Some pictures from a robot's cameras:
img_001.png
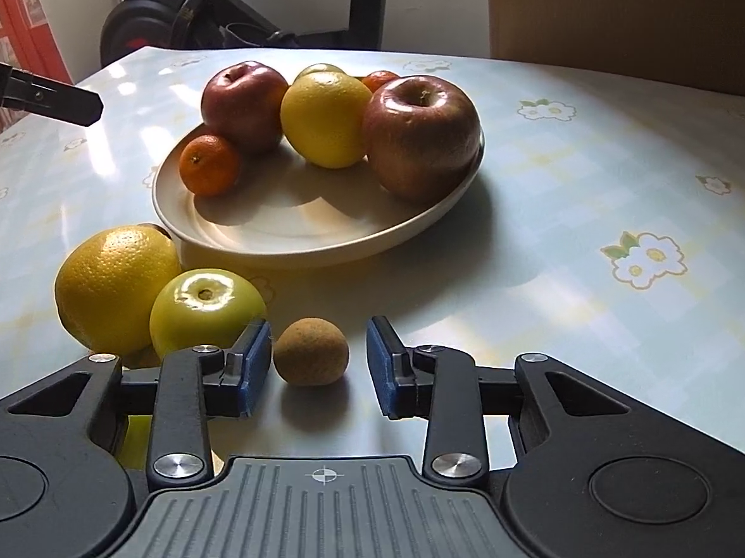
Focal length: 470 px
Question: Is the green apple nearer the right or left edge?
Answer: Left

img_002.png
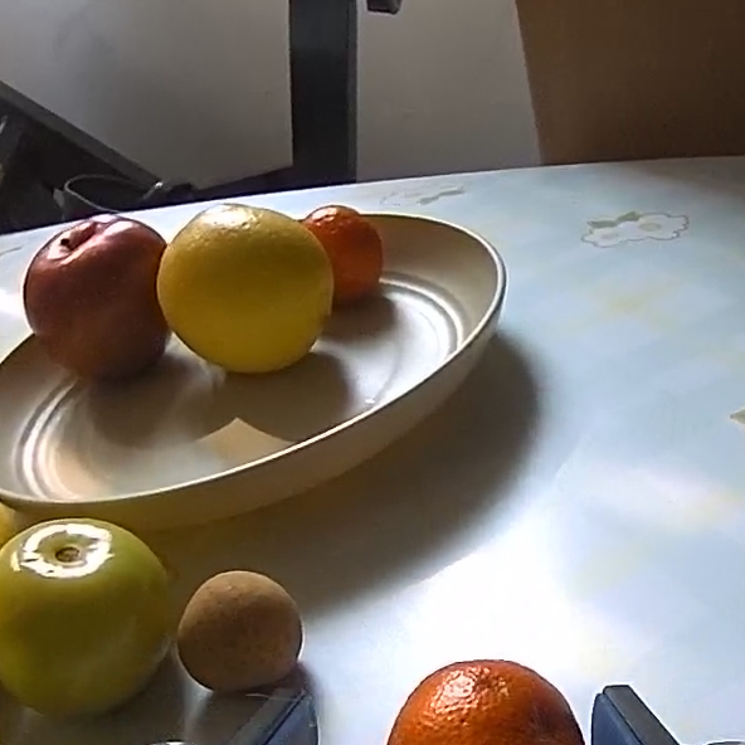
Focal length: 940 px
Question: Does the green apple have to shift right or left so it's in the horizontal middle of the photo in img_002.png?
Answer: Right

